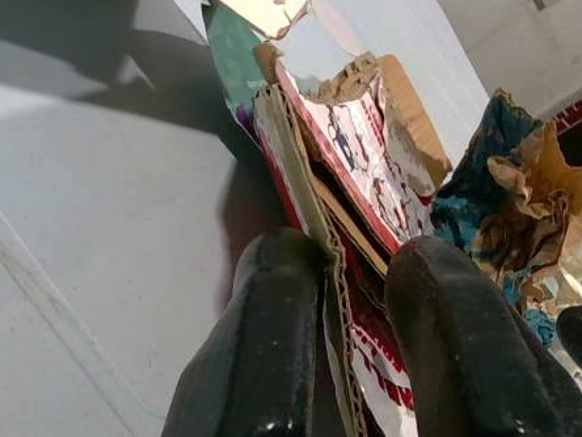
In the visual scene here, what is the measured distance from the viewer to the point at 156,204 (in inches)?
5.00

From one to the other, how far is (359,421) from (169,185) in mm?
71

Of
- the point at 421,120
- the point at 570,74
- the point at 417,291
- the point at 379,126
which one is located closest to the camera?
the point at 417,291

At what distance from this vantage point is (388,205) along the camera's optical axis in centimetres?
18.7

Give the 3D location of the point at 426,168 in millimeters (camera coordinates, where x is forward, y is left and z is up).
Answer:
(250, -65, 24)

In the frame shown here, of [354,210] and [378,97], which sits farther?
[378,97]

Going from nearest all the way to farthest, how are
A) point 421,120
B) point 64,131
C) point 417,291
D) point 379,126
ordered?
1. point 417,291
2. point 64,131
3. point 379,126
4. point 421,120

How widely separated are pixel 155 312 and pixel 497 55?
36.62 inches

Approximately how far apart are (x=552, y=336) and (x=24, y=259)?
202 mm

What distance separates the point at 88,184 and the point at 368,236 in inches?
2.90

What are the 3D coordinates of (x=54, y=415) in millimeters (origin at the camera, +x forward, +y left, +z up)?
(86, 37, -31)

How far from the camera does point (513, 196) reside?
226mm

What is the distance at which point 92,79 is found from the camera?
0.13 metres

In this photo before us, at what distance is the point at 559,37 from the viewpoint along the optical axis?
2.912 feet

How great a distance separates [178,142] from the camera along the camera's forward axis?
145mm

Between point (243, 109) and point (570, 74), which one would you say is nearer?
point (243, 109)

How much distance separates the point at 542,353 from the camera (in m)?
0.07

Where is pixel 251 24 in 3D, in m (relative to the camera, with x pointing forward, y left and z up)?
(0.132, 0.010, 0.048)

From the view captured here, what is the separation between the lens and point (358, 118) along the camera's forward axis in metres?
0.19

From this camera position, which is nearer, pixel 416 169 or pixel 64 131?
pixel 64 131

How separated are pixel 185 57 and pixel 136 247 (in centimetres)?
7.9

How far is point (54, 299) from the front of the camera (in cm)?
9.7
